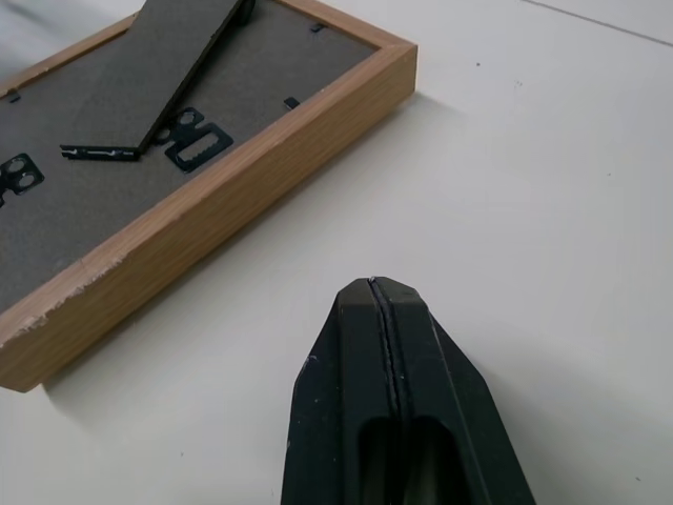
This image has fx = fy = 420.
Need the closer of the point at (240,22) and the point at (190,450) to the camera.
The point at (190,450).
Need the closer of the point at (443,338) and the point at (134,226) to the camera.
The point at (443,338).
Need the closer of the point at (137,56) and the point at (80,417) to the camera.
The point at (80,417).
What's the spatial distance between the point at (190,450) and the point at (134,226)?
0.067 metres.
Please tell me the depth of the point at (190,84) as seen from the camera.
0.164 metres.
